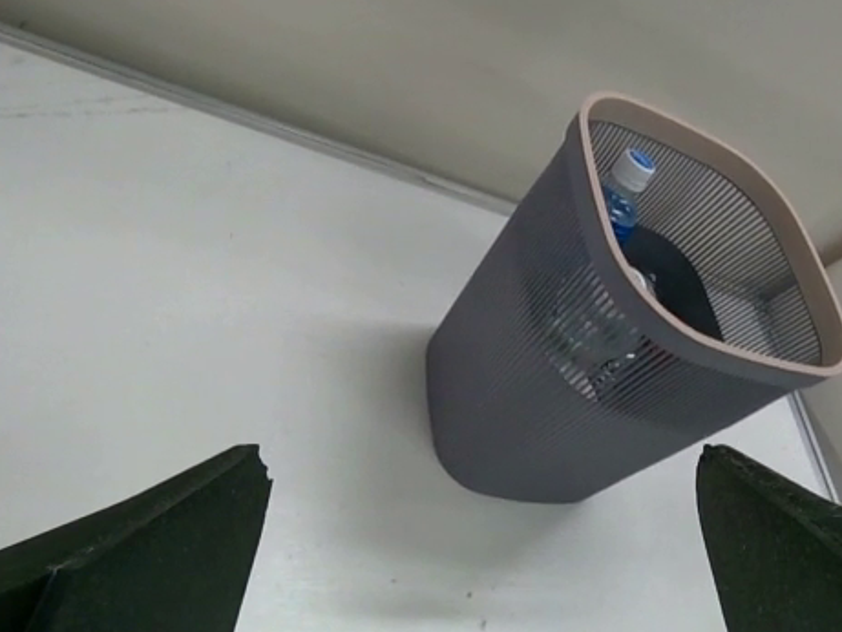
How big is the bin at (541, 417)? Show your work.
True span ≈ 36.3 cm
Edge pixels: (427, 376), (785, 200)
Apparent span = √((785 − 427)² + (376 − 200)²) = 399 px
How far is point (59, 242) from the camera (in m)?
0.579
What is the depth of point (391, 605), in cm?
57.1
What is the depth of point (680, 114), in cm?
87.8
